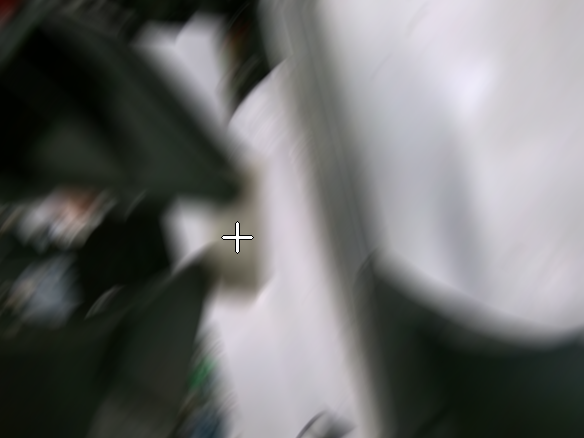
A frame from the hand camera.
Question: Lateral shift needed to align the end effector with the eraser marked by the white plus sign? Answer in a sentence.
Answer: To be in line with the eraser marked by the white plus sign, the fingertips should slide 18 millimeters left.

